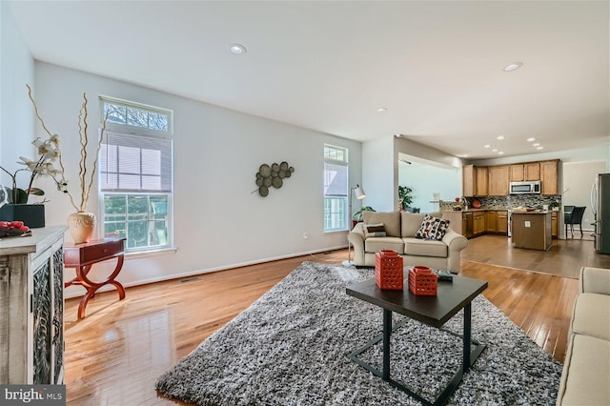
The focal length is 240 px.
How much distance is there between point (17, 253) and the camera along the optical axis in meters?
0.83

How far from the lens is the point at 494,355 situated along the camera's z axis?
5.69ft

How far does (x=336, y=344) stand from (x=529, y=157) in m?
9.19

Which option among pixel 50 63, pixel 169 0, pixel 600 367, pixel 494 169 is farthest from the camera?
pixel 494 169

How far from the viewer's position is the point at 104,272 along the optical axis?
117 inches

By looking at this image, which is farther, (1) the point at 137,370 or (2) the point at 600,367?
(1) the point at 137,370

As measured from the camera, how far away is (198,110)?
368 cm

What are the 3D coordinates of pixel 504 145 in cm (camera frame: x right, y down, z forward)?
(516, -149, 633)

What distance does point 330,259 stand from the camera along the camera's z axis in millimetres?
4598

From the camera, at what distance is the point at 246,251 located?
4.20 m

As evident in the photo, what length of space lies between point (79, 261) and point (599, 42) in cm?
521

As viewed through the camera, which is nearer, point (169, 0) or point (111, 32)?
point (169, 0)

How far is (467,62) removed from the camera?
2596mm

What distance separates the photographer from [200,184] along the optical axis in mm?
3703

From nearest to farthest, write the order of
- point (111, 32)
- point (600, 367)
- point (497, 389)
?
point (600, 367)
point (497, 389)
point (111, 32)

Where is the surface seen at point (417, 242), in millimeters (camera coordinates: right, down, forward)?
(1711, 599, 3711)

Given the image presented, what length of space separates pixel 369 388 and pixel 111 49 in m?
3.59

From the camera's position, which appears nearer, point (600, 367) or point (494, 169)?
point (600, 367)

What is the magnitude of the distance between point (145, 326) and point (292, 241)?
292cm

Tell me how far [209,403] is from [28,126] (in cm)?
306

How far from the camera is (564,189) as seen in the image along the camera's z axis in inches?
313

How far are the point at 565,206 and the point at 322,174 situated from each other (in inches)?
299

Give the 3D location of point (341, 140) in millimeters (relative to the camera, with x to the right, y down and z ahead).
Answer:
(854, -1452, 5699)
